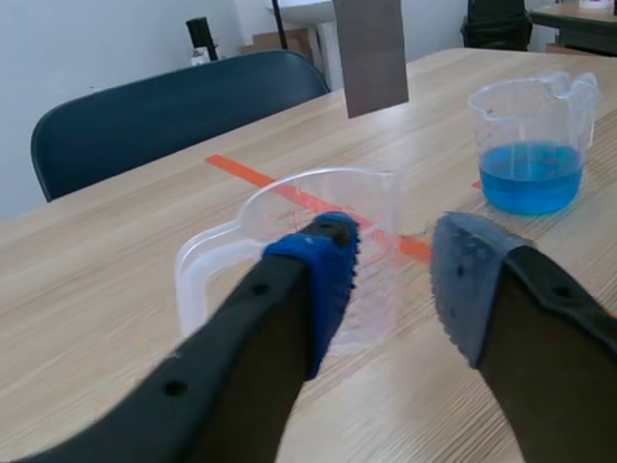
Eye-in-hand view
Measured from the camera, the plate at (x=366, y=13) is 10.9in away.
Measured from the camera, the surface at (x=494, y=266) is 4.4in away.
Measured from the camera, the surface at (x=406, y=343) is 11.7in away.
